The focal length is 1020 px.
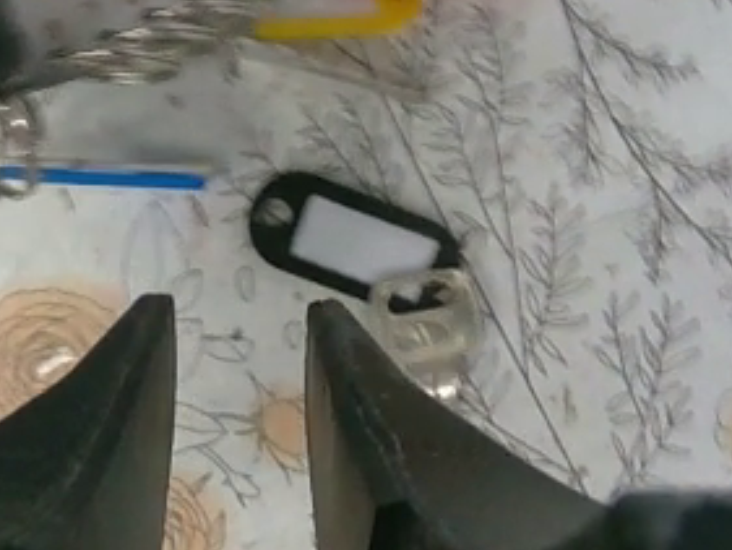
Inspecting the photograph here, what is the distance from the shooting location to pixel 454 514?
0.076 meters

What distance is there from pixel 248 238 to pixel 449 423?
0.128 metres

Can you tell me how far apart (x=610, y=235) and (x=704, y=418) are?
0.046m

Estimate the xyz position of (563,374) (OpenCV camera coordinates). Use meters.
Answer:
(0.043, 0.021, 0.234)

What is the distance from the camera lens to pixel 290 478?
22.8 centimetres

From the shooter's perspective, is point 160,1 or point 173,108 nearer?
point 160,1

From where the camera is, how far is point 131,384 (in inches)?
4.16

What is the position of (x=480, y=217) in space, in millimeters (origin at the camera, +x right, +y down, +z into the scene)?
(25, -13, 228)

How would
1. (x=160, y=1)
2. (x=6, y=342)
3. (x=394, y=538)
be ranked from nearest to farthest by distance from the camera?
(x=394, y=538), (x=160, y=1), (x=6, y=342)

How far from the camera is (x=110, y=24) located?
0.159 meters

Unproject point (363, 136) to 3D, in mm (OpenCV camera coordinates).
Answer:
(-1, -30, 223)

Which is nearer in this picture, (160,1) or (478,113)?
(160,1)

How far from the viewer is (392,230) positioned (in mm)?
224

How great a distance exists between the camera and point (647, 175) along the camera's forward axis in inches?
9.17

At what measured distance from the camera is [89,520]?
7.2 centimetres

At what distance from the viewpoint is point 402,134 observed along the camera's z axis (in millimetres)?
224

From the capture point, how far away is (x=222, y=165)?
8.61 inches

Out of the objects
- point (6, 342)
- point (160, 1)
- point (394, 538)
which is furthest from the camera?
point (6, 342)

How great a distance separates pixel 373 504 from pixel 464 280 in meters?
0.148

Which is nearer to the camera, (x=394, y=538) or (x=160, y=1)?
(x=394, y=538)

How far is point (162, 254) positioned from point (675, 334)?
115 mm

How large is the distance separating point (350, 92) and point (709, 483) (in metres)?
0.119

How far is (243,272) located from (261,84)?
0.041m
